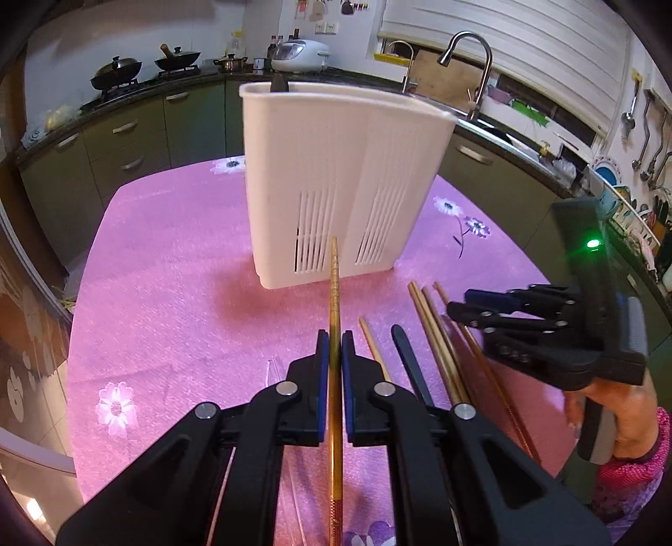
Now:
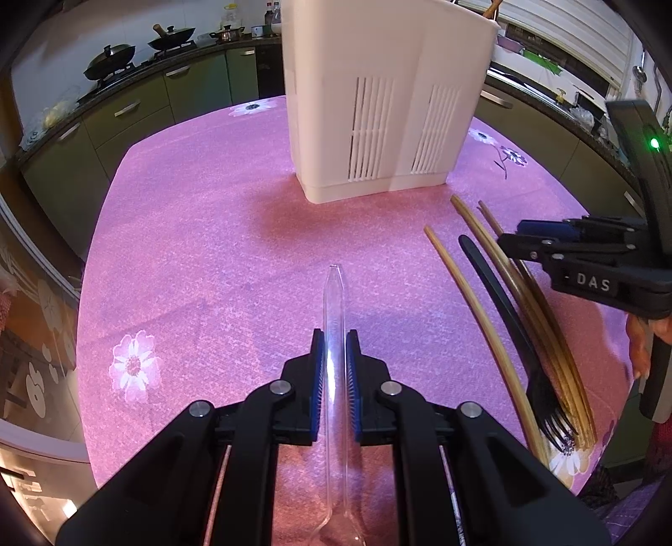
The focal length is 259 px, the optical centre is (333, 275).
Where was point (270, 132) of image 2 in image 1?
[241, 201]
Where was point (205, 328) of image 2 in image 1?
[171, 389]
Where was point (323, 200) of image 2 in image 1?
[273, 286]
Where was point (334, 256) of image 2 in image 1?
[275, 341]
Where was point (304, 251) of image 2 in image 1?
[251, 335]
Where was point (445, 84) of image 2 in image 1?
[389, 188]
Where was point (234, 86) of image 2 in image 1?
[229, 120]
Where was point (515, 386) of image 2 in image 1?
hidden
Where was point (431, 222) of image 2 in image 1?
[367, 312]
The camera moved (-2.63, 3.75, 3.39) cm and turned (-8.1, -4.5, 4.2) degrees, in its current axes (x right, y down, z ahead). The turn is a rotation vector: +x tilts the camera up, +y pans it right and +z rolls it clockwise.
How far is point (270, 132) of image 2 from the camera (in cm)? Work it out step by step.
Same point in image 1: (241, 201)
Lens distortion: too large to triangulate
Depth by eye ≈ 25.8 cm
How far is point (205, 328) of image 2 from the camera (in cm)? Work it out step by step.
Same point in image 1: (171, 389)
Lens distortion: too large to triangulate
Depth by eye ≈ 12.8 cm
